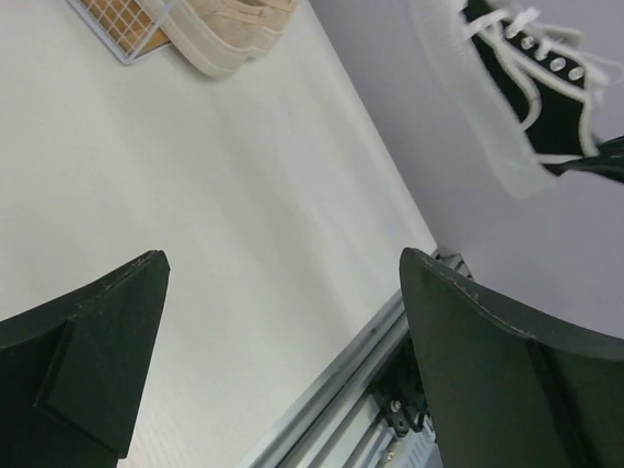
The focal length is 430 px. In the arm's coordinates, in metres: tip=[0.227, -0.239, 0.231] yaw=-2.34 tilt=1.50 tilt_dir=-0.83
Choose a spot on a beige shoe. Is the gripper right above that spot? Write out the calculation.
Beige shoe: pixel (214, 24)
Spot straight below the gripper: (68, 370)
Offset right in the picture: about 0.024 m
Offset up in the picture: about 0.328 m
Picture right, in the arm's axes = (cos(yaw), sin(yaw)) = (cos(-2.34), sin(-2.34)) = (-0.696, -0.718)
Picture up, in the arm's axes = (-sin(yaw), cos(yaw)) = (0.718, -0.696)
Move = offset right * picture right + offset up * picture up = 0.024 * (-0.696, -0.718) + 0.328 * (0.718, -0.696) = (0.219, -0.246) m
Goal = tip + move = (0.227, -0.239) + (0.219, -0.246) = (0.446, -0.485) m
Distance to move = sqrt(0.219^2 + (-0.246)^2) = 0.329 m
Lined up (within 0.02 m)? 0.329 >= 0.02, so no
